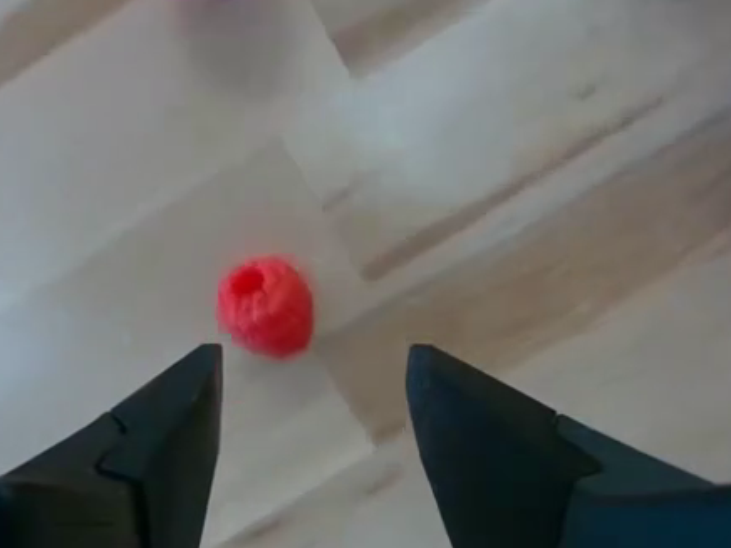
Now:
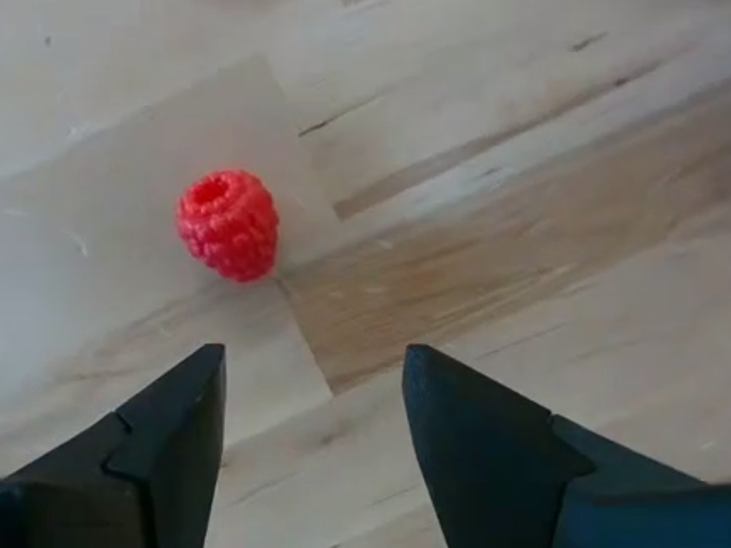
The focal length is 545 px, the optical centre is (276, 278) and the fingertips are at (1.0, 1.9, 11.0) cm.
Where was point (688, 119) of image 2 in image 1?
[691, 150]
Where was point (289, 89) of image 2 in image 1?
[307, 167]
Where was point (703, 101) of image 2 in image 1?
[704, 131]
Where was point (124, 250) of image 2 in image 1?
[165, 338]
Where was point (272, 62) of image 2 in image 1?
[289, 144]
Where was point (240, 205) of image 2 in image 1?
[278, 298]
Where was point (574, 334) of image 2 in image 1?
[602, 363]
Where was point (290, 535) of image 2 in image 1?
out of view
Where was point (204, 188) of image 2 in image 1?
[241, 281]
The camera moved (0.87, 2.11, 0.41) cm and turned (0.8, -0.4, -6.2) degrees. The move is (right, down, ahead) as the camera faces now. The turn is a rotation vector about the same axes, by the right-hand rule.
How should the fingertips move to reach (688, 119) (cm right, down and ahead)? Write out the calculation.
Match in image 1: (691, 150)
Lens distortion: small
Without the rotation = (691, 150) rotated by (-0.8, 0.4, 6.2) degrees = (707, 203)
Parallax in y = 203 - 119 = 84 px
Pixels from centre = 203 - 278 = -75 px
Depth = (focal length · move down - pixels from centre · move ahead) / parallax = (545 · 2.11 - (-75) · 0.41) / 84 = (1149.95 - (-30.75)) / 84 = 1180.7 / 84 = 14.1 cm
Right of the camera = (x - centre x) · depth / focal length = (688 - 276) · 14.1 / 545 = 10.7 cm
Down from the camera = (y - centre y) · depth / focal length = (119 - 278) · 14.1 / 545 = -4.1 cm
From the fingertips = (right, down, depth) - fingertips = (10.7, -4.1, 14.1) - (1.0, 1.9, 11.0) = (9.7, -6.0, 3.1) cm
Is that point where the fingertips would close? no
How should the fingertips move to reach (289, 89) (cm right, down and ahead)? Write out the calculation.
Match in image 1: (307, 167)
Lens distortion: small
Without the rotation = (307, 167) rotated by (-0.8, 0.4, 6.2) degrees = (322, 179)
Parallax in y = 179 - 89 = 90 px
Pixels from centre = 179 - 278 = -99 px
Depth = (focal length · move down - pixels from centre · move ahead) / parallax = (545 · 2.11 - (-99) · 0.41) / 90 = (1149.95 - (-40.59)) / 90 = 1190.54 / 90 = 13.2 cm
Right of the camera = (x - centre x) · depth / focal length = (289 - 276) · 13.2 / 545 = 0.3 cm
Down from the camera = (y - centre y) · depth / focal length = (89 - 278) · 13.2 / 545 = -4.6 cm
From the fingertips = (right, down, depth) - fingertips = (0.3, -4.6, 13.2) - (1.0, 1.9, 11.0) = (-0.7, -6.5, 2.2) cm
Is that point where the fingertips would close? no
